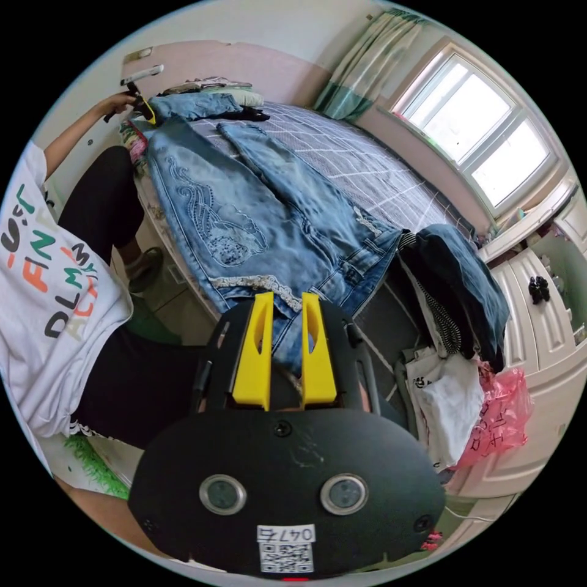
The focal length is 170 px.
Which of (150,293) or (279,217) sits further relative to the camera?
(150,293)

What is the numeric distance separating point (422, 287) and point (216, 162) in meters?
0.633

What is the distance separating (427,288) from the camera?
0.334 m

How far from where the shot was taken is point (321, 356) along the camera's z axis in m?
0.074

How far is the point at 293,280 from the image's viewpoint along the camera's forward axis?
0.957 feet

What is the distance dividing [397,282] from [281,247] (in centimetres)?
33.4

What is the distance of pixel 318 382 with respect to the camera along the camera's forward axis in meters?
0.064

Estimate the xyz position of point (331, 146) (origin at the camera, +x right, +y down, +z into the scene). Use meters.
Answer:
(0.199, -0.808, 0.707)

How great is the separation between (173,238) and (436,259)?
0.535 m

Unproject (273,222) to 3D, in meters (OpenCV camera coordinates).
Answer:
(-0.047, -0.158, 0.346)

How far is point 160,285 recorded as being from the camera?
0.656 metres

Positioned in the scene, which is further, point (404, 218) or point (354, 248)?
point (404, 218)

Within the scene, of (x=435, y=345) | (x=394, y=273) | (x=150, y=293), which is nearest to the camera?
(x=435, y=345)

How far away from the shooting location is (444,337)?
308 mm

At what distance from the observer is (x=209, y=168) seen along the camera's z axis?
351 millimetres

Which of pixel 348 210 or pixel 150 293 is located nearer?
pixel 348 210

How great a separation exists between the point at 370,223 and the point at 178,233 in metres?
0.476

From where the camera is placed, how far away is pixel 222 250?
28.8 centimetres

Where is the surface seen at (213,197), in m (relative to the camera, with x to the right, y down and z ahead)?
(-0.183, -0.220, 0.320)

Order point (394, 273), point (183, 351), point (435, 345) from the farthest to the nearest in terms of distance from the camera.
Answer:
1. point (394, 273)
2. point (435, 345)
3. point (183, 351)

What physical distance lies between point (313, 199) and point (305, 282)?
284 millimetres

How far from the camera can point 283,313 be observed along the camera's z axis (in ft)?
0.898

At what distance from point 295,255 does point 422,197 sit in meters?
1.389
